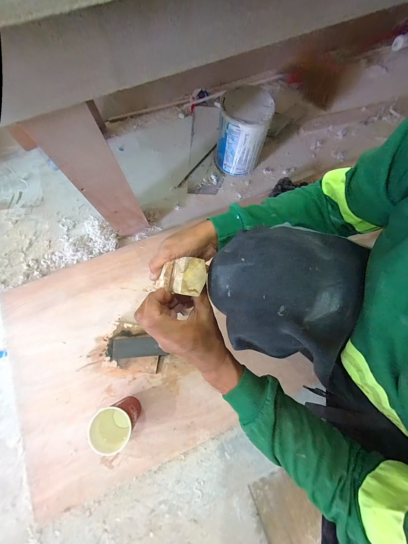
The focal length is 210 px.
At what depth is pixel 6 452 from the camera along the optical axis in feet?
1.810

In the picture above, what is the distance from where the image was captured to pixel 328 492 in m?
0.251

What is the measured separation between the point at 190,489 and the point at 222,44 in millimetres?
903

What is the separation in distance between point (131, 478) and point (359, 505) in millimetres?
531

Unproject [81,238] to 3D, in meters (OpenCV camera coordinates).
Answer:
(-0.410, -0.112, 0.693)

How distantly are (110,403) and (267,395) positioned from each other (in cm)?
46.7

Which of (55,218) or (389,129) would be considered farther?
(389,129)

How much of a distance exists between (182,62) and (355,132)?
940 mm

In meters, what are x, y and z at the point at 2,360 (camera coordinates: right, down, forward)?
(-0.601, 0.263, 0.616)

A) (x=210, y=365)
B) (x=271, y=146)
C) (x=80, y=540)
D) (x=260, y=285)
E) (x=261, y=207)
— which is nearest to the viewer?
(x=260, y=285)

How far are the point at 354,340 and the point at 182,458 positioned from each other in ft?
1.739

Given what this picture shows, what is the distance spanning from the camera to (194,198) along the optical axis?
771mm

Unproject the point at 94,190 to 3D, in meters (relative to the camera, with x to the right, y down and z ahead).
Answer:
(-0.253, -0.190, 0.478)

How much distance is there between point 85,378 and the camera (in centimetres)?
57.6

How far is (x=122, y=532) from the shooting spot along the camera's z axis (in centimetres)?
50.0

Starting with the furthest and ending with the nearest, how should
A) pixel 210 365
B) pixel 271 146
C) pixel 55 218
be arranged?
1. pixel 271 146
2. pixel 55 218
3. pixel 210 365

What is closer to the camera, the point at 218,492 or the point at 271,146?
the point at 218,492

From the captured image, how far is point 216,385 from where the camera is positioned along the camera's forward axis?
0.995ft

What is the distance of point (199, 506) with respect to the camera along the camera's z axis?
51.3cm

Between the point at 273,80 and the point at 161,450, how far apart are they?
146.8 cm

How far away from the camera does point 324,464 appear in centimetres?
26.2

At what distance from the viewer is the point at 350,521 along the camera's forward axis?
0.234 metres
